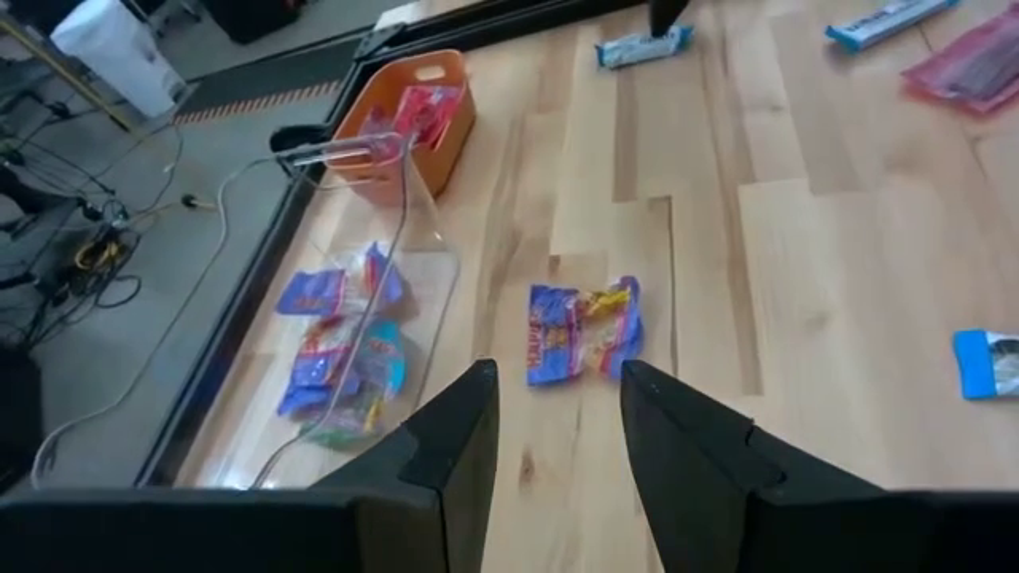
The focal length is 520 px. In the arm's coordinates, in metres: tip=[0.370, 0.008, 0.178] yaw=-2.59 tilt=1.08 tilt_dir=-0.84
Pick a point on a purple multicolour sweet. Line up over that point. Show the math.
Purple multicolour sweet: at (581, 331)
Going straight down, the gripper lands at: (662, 569)
Gap right in the image ≈ -0.025 m
Gap up in the image ≈ 0.134 m
Image right, in the arm's axes = (cos(yaw), sin(yaw)) = (cos(-2.59), sin(-2.59)) = (-0.852, -0.524)
Image up, in the arm's axes = (-sin(yaw), cos(yaw)) = (0.524, -0.852)
Move = gap right * image right + gap up * image up = -0.025 * (-0.852, -0.524) + 0.134 * (0.524, -0.852) = (0.092, -0.101) m
Target = tip + move = (0.370, 0.008) + (0.092, -0.101) = (0.462, -0.093) m
Length of the move = sqrt(0.092^2 + (-0.101)^2) = 0.137 m
Already lined up (within 0.02 m)? 0.137 >= 0.02, so no
